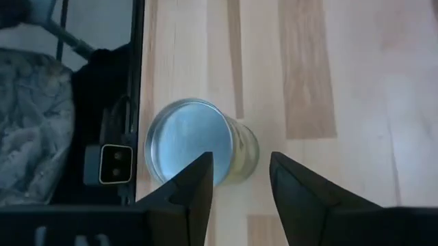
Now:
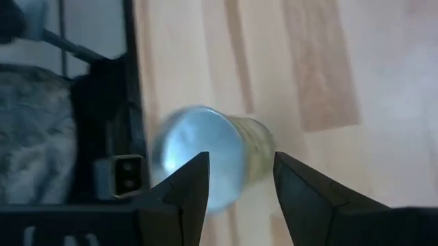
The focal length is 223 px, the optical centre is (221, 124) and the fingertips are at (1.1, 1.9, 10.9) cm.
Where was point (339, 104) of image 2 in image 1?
[319, 118]
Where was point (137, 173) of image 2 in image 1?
[127, 164]
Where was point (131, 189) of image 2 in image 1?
[117, 178]
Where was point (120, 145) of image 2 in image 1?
[114, 134]
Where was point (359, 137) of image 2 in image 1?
[334, 148]
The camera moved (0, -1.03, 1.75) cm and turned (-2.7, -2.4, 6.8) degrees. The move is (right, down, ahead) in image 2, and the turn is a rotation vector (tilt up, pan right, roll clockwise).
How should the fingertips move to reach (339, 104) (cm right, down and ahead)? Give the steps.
Match in image 1: (319, 118)
Lens distortion: small
Without the rotation = (319, 118) rotated by (2.7, 2.4, -6.8) degrees = (329, 95)
Disparity in x = 329 - 339 = -10 px
Pixels from centre = 329 - 221 = 108 px
Depth = (focal length × move right - pixels from centre × move ahead) / disparity = (223 × 0 - 108 × 1.75) / (-10) = (0 - 189) / (-10) = -189 / (-10) = 18.9 cm
Right of the camera = (x - centre x) × depth / focal length = (339 - 221) × 18.9 / 223 = 10.0 cm
Down from the camera = (y - centre y) × depth / focal length = (104 - 124) × 18.9 / 223 = -1.7 cm
From the fingertips = (right, down, depth) - fingertips = (10.0, -1.7, 18.9) - (1.1, 1.9, 10.9) = (8.9, -3.6, 8.0) cm
Is that point where the fingertips would close? no
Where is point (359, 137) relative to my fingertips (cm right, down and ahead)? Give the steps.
Match in image 1: (334, 148)
Lens distortion: small
Without the rotation = (334, 148) rotated by (2.7, 2.4, -6.8) degrees = (347, 124)
Disparity in y = 124 - 137 = -13 px
Pixels from centre = 124 - 124 = 0 px
Depth = (focal length × move down - pixels from centre × move ahead) / disparity = (223 × (-1.03) - 0 × 1.75) / (-13) = (-229.69 - 0) / (-13) = -229.69 / (-13) = 17.7 cm
Right of the camera = (x - centre x) × depth / focal length = (359 - 221) × 17.7 / 223 = 11.0 cm
Down from the camera = (y - centre y) × depth / focal length = (137 - 124) × 17.7 / 223 = 1.0 cm
From the fingertips = (right, down, depth) - fingertips = (11.0, 1.0, 17.7) - (1.1, 1.9, 10.9) = (9.9, -0.9, 6.8) cm
Is that point where the fingertips would close? no
